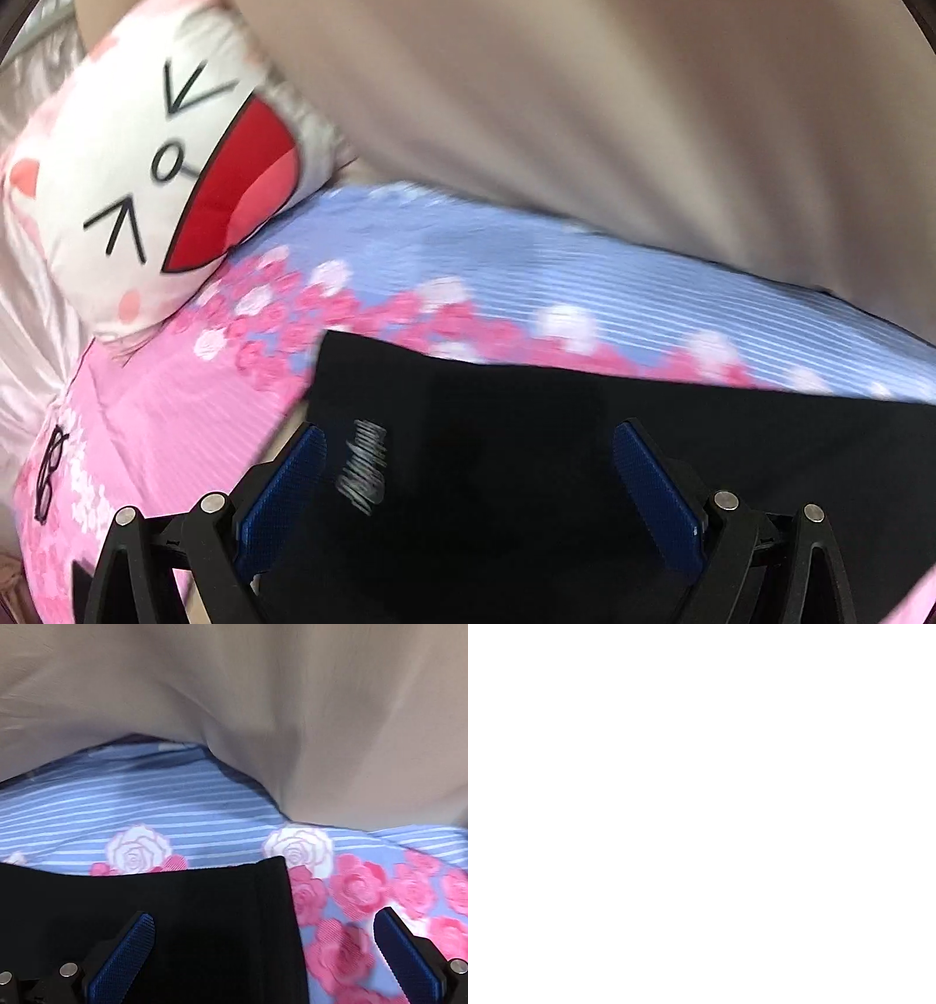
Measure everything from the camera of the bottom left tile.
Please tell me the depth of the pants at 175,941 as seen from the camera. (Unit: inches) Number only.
4.6

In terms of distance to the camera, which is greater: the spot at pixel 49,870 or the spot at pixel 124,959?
spot at pixel 49,870

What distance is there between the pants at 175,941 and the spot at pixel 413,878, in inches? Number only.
5.2

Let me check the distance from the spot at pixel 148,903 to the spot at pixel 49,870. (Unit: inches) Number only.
3.3

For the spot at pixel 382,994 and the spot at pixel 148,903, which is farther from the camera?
spot at pixel 148,903

